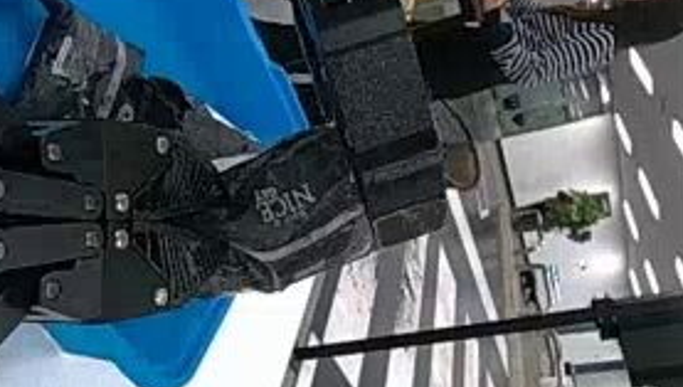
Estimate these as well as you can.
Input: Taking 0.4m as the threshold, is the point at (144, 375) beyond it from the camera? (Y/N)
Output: N
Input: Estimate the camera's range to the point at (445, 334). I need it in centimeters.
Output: approximately 184cm
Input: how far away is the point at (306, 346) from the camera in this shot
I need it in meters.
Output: approximately 2.06m
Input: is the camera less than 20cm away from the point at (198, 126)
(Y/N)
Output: N
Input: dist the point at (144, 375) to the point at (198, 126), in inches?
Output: approximately 7in
